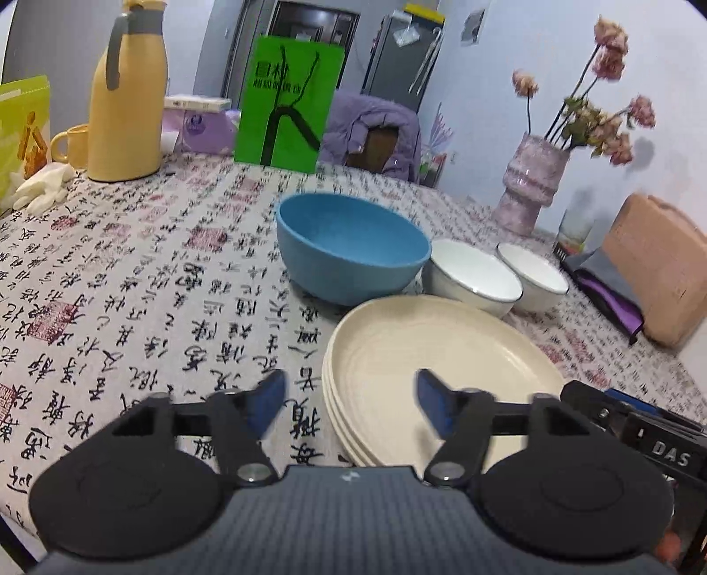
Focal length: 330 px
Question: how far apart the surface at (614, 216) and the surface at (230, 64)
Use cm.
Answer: Straight line: 383.5 centimeters.

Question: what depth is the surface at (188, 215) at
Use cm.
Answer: The surface at (188, 215) sits about 39.3 centimeters away.

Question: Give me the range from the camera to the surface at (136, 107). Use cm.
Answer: The camera is 37.9 centimeters from the surface at (136, 107).

